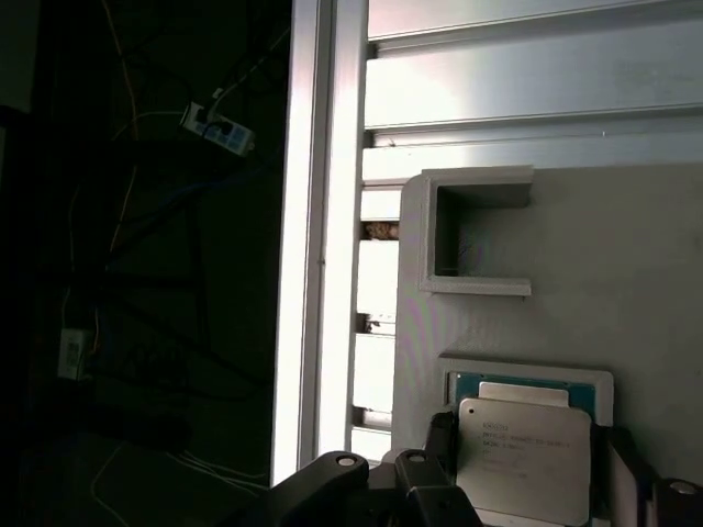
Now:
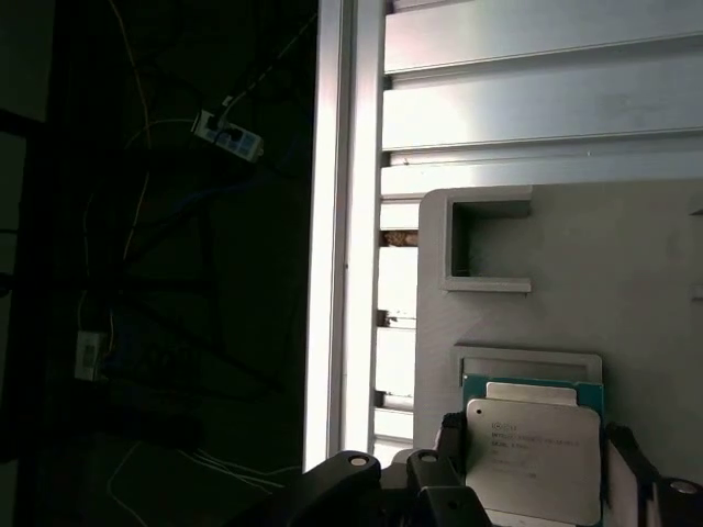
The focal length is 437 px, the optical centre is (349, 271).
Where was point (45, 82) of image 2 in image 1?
[29, 71]
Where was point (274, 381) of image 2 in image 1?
[262, 382]
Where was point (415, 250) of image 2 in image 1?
[397, 244]
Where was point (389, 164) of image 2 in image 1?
[372, 145]
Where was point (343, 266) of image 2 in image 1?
[319, 262]
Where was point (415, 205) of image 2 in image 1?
[398, 192]
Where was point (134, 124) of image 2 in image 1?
[122, 116]
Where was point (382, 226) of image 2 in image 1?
[363, 216]
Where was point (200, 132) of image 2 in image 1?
[189, 125]
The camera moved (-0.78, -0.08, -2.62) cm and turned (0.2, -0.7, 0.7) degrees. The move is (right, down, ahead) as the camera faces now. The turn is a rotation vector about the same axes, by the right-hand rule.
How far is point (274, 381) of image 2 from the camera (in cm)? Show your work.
Same point in image 1: (262, 382)
Lens distortion: small
Corrected for the turn = (262, 382) rotated by (-0.2, 0.7, -0.7) degrees = (269, 384)
Parallax in x = 269 - 274 = -5 px, too small to triangulate
Depth: about 105.8 cm
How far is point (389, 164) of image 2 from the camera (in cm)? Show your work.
Same point in image 1: (372, 145)
Lens distortion: small
Corrected for the turn = (372, 145) rotated by (-0.2, 0.7, -0.7) degrees = (376, 146)
Parallax in y = 146 - 164 = -18 px
Pixels from centre = 146 - 271 = -125 px
Depth = (focal length * move down - pixels from centre * move ahead) / parallax = (437 * (-0.08) - (-125) * (-2.62)) / (-18) = (-34.96 - 327.5) / (-18) = -362.46 / (-18) = 20.1 cm
